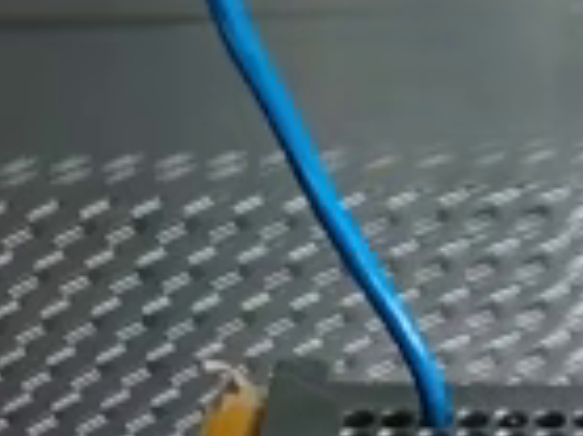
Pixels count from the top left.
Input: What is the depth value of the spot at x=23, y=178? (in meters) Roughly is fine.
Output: 0.51 meters.
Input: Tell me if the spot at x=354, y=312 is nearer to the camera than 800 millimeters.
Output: Yes.
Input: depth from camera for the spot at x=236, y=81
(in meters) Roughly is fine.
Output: 0.48 meters.
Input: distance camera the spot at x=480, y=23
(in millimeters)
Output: 463 millimeters.
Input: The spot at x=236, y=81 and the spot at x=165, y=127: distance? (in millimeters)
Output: 33 millimeters.
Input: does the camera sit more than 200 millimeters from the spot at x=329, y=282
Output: Yes.
